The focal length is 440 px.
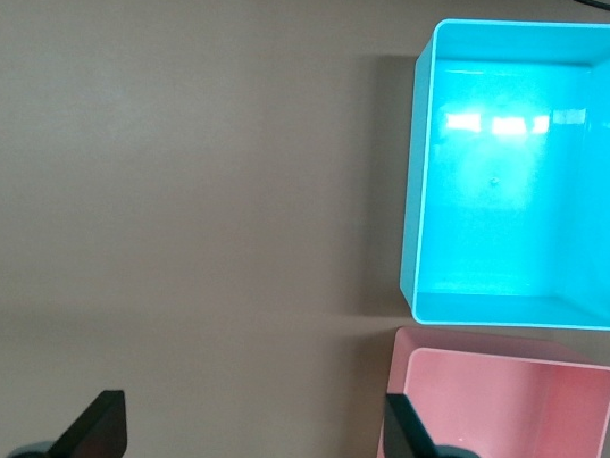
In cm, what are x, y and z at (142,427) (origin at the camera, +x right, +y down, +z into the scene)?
(-22.7, 27.7, 59.3)

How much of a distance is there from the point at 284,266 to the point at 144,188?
0.206m

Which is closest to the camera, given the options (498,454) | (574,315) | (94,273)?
(574,315)

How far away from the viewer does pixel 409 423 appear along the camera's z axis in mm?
126

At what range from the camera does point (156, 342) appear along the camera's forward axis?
58.1 cm

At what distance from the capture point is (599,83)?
1.783ft

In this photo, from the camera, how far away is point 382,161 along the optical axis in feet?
1.845

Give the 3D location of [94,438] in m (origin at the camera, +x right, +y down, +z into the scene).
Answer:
(-0.061, 0.060, 0.122)

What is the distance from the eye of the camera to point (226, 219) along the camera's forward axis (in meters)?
0.565

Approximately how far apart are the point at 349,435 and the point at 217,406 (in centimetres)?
18.8

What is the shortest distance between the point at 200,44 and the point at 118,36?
101 mm

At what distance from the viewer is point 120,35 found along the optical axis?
21.07 inches

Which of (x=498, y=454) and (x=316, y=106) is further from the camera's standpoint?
(x=498, y=454)

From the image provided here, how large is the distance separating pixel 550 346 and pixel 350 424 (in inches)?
11.09

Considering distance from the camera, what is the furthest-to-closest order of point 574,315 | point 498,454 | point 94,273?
point 498,454 > point 94,273 > point 574,315

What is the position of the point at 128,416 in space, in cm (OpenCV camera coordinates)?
(-24.4, 26.0, 58.9)

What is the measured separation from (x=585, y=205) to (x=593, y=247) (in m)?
0.055

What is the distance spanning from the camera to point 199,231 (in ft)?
1.856

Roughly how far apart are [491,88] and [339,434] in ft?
1.635

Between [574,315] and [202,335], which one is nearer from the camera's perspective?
[574,315]

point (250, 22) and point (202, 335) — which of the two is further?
point (202, 335)

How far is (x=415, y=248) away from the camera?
0.496m

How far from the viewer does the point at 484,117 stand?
561mm
